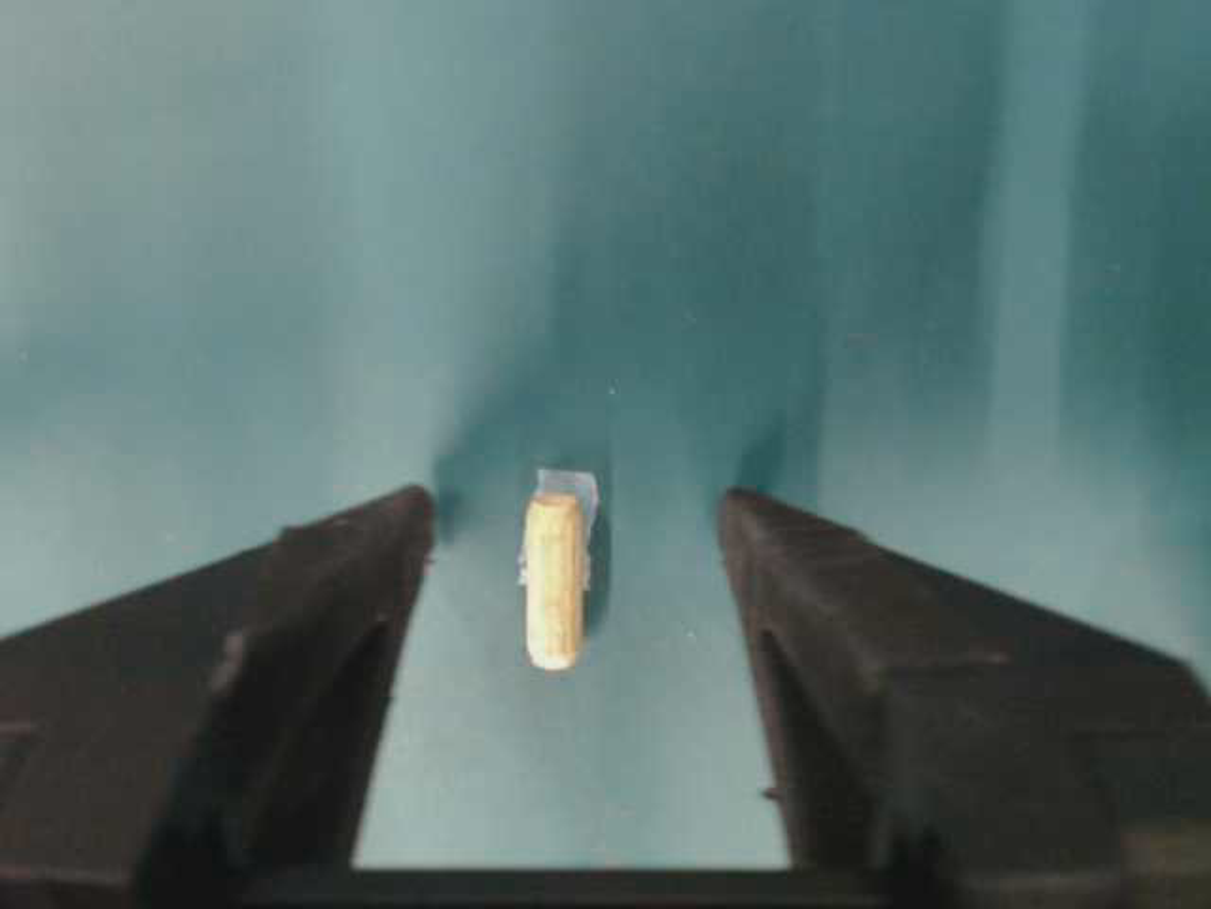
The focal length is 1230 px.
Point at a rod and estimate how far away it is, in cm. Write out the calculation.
Location: (553, 578)
Edge pixels: (555, 495), (555, 669)
Size in pixels = 669 - 495 = 174 px
Physical size ≈ 2.6 cm
Distance from the camera = focal length × physical size / size in pixels = 1230 × 2.6 / 174 = 18.4 cm
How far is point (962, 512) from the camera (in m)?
0.173
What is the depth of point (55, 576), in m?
0.186
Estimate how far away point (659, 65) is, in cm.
15.7
